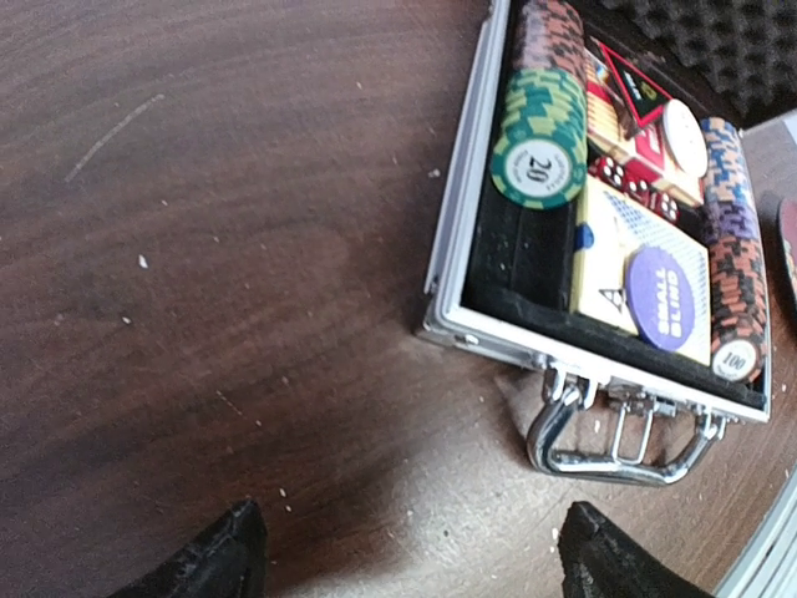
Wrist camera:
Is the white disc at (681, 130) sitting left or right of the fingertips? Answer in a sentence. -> With respect to the fingers, the white disc at (681, 130) is located on the right.
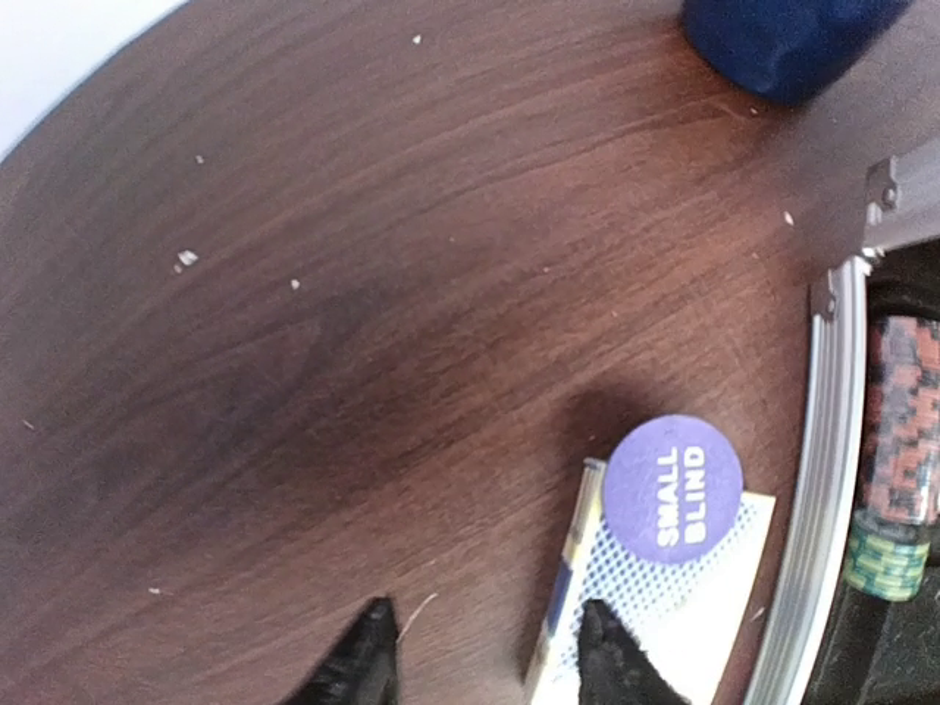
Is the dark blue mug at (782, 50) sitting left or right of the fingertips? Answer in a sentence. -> With respect to the fingers, the dark blue mug at (782, 50) is located on the right.
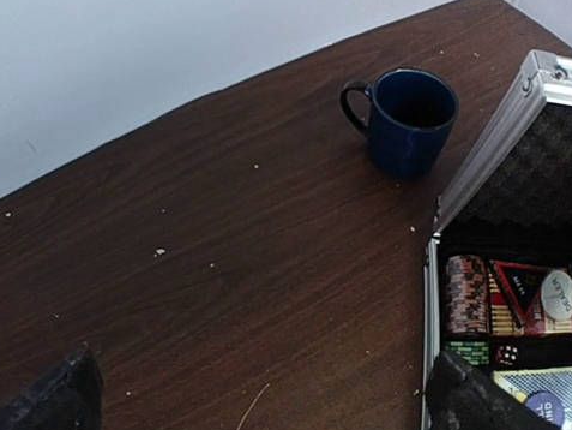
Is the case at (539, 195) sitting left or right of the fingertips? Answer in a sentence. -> With respect to the fingers, the case at (539, 195) is located on the right.
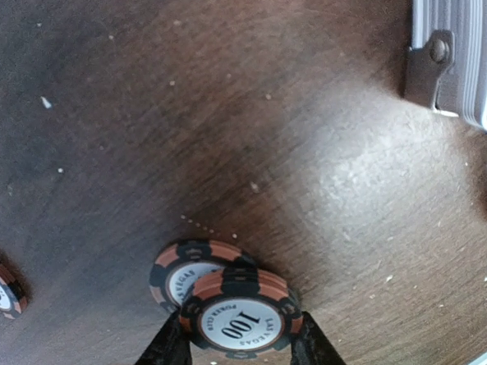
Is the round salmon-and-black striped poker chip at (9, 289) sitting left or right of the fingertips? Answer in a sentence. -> With respect to the fingers, the round salmon-and-black striped poker chip at (9, 289) is located on the left.
